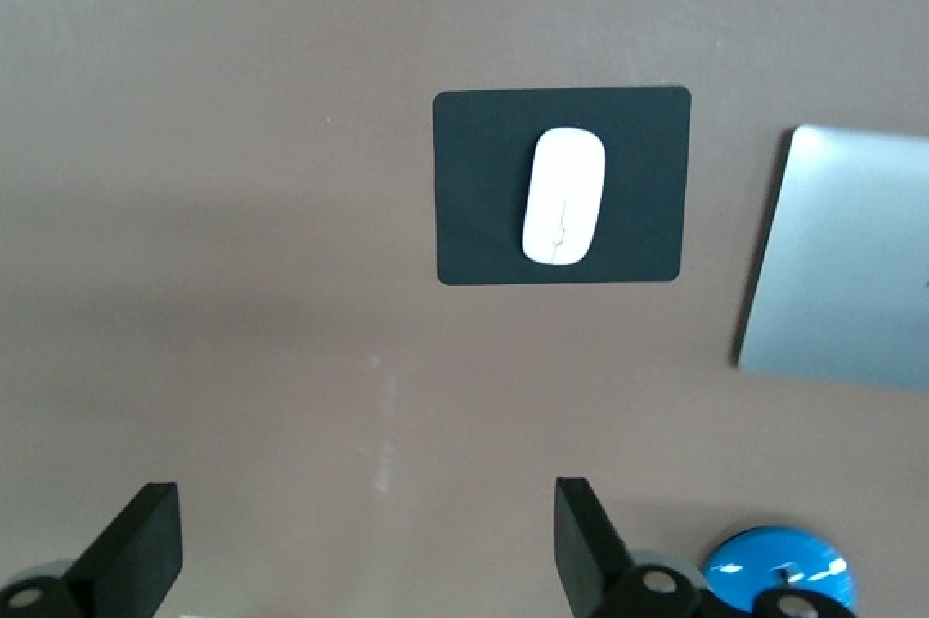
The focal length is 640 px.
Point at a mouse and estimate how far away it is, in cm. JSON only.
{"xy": [565, 195], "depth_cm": 51.0}
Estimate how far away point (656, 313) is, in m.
0.550
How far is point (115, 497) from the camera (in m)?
0.607
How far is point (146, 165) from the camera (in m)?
0.535
